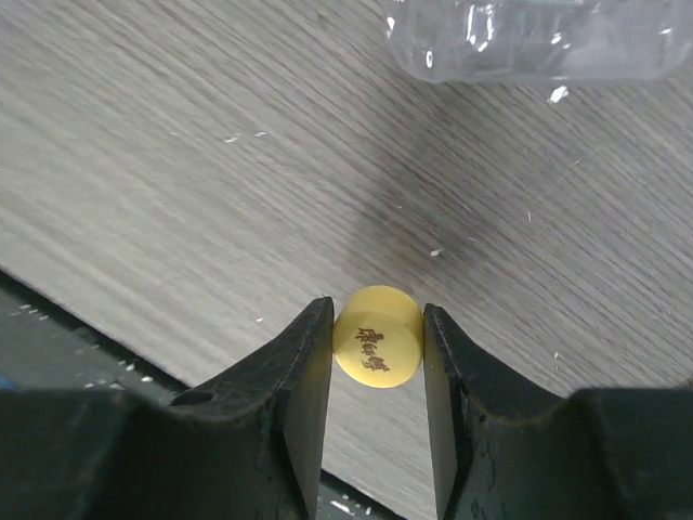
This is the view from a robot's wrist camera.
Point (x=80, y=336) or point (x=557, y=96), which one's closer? point (x=557, y=96)
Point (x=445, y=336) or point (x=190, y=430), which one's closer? point (x=190, y=430)
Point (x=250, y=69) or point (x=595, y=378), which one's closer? point (x=250, y=69)
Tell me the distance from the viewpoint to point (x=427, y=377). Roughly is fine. 13 centimeters
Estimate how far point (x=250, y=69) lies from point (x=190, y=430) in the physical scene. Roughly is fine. 13 centimeters
